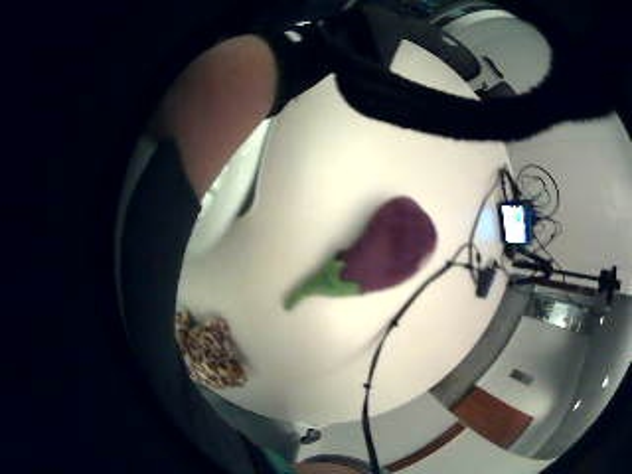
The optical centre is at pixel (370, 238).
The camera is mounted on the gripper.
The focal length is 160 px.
What distance is pixel (451, 204) from the camera at? Reply in plain English. Answer: I'd say 29.8 centimetres.
Judging by depth only, is pixel (488, 263) nearer to the viewer than pixel (287, 149)? Answer: No
i need the depth for pixel (251, 285)
Reply in plain English. Answer: That's 17.0 centimetres.
Distance from camera: which is greater, pixel (305, 157) or pixel (473, 287)? Reply in plain English. Answer: Pixel (473, 287), by depth.
Tell me the distance between the camera and pixel (415, 299). Reply in plain English. Answer: The depth is 26.8 centimetres.
